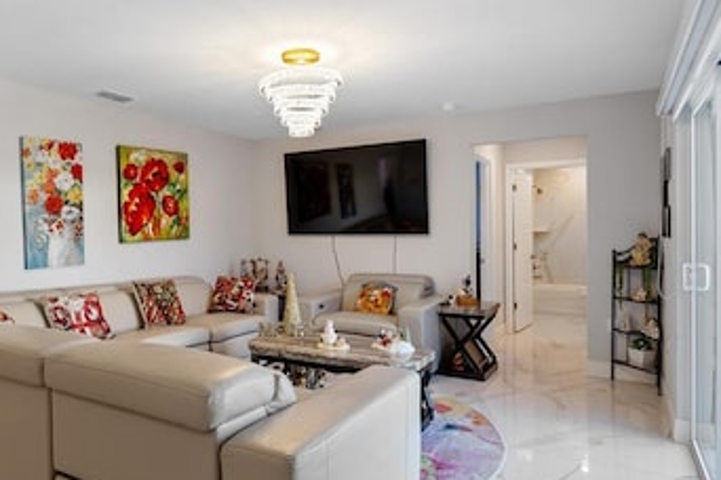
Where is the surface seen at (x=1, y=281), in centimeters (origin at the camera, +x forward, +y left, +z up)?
(372, 262, -30)

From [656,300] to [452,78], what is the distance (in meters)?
2.30

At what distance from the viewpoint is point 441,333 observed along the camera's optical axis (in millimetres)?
4994

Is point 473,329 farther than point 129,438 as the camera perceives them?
Yes

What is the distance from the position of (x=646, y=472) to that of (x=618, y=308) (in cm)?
203

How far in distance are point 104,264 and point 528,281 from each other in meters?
5.06

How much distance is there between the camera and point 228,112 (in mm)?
4966

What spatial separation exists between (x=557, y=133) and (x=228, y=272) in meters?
3.52

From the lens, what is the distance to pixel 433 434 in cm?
340

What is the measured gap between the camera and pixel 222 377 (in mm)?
1494

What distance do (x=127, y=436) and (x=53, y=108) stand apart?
3.48 metres

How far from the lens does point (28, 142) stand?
392cm

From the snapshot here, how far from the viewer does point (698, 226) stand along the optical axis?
3.05 meters

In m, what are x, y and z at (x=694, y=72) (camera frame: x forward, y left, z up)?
(2.53, -1.35, 0.69)

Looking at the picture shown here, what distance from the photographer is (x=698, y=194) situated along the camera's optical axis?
3.05 m

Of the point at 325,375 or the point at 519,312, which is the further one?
the point at 519,312

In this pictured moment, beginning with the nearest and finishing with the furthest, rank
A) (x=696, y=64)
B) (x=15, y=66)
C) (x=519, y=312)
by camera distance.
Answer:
(x=696, y=64) < (x=15, y=66) < (x=519, y=312)

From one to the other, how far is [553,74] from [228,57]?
7.45ft

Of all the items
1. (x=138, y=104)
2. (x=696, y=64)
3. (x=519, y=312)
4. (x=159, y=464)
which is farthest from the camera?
(x=519, y=312)

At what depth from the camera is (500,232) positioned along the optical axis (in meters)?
6.53

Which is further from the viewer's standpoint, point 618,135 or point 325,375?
point 618,135

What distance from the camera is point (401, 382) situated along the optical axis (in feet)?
6.85

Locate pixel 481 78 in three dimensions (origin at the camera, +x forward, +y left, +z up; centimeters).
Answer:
(419, -83, 116)
